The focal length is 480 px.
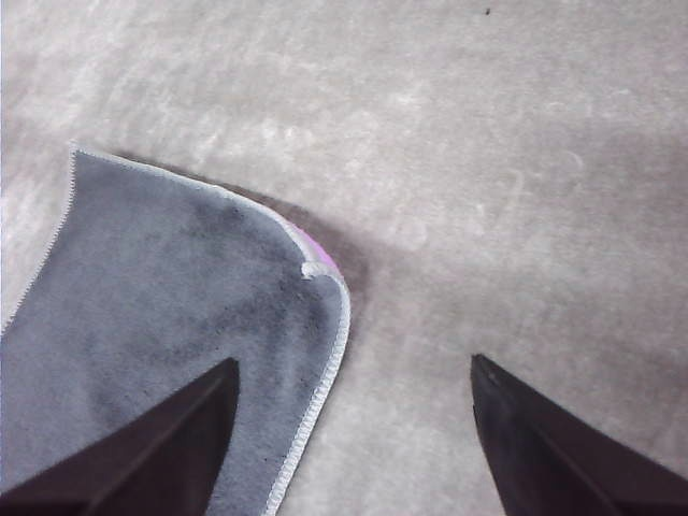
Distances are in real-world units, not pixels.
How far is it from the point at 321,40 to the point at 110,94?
19.4cm

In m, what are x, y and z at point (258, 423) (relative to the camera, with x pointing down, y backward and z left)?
(0.078, -0.230, 0.045)

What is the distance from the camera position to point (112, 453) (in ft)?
0.26

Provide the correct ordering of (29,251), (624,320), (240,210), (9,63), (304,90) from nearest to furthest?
1. (624,320)
2. (240,210)
3. (304,90)
4. (29,251)
5. (9,63)

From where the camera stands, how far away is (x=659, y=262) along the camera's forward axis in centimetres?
18.2

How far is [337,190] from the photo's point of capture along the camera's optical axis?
0.846 feet

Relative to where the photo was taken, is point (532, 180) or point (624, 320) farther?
point (532, 180)

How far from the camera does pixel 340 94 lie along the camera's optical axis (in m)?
0.28

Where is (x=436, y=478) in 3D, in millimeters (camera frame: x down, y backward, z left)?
(86, -188, -32)

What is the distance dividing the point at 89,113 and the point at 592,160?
37.2 cm

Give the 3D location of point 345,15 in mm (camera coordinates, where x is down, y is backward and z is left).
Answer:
(-149, -303, 5)

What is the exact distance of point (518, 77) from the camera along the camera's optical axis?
23.5 centimetres

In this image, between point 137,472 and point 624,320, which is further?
point 624,320

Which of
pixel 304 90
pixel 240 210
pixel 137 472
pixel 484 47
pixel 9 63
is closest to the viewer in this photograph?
pixel 137 472

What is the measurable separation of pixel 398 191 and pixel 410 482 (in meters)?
0.13

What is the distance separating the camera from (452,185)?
23.0 centimetres

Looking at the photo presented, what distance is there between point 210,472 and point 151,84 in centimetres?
34.2

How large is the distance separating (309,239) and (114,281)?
155 mm

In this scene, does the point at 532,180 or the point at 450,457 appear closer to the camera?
the point at 450,457

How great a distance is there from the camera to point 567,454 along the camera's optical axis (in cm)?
7.9

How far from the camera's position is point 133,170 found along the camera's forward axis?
316 millimetres

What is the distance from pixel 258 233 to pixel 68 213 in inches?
6.59

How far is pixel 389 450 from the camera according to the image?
199 mm
